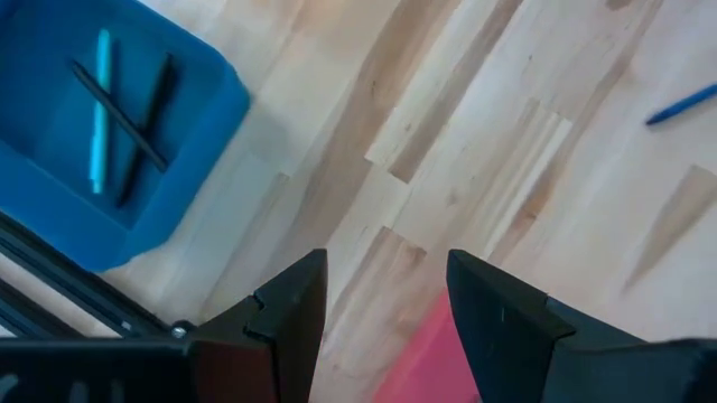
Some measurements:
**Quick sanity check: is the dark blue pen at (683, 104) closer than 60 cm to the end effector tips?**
yep

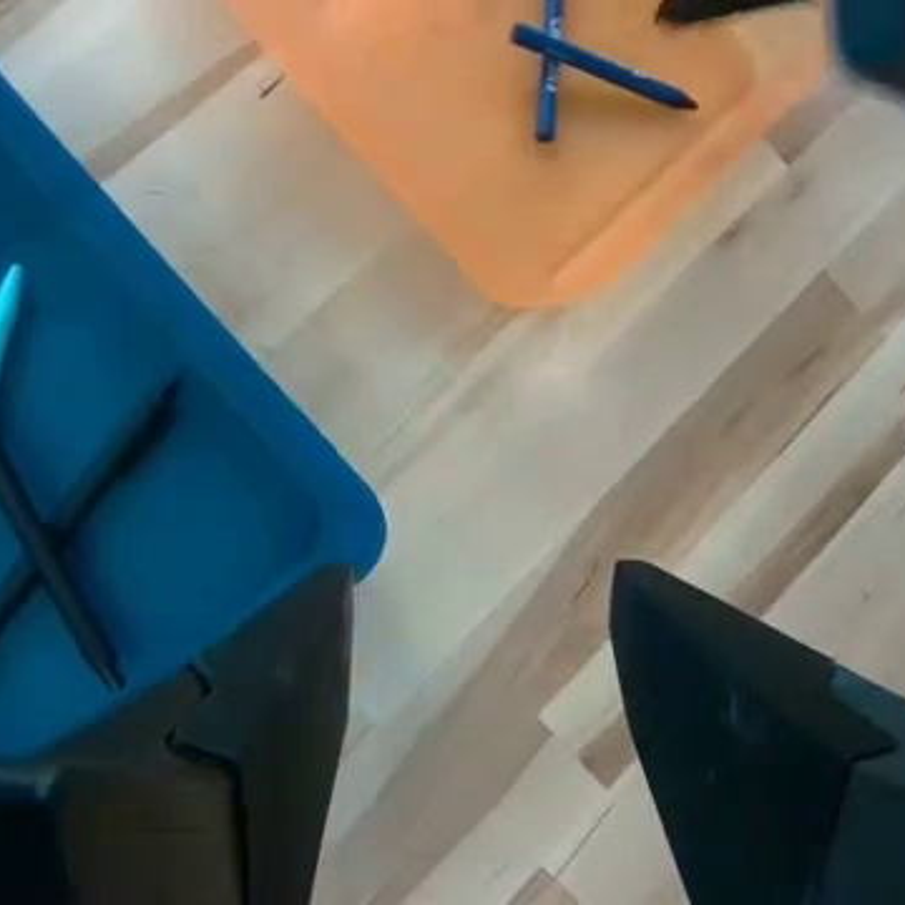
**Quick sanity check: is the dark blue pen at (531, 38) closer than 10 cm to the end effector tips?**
nope

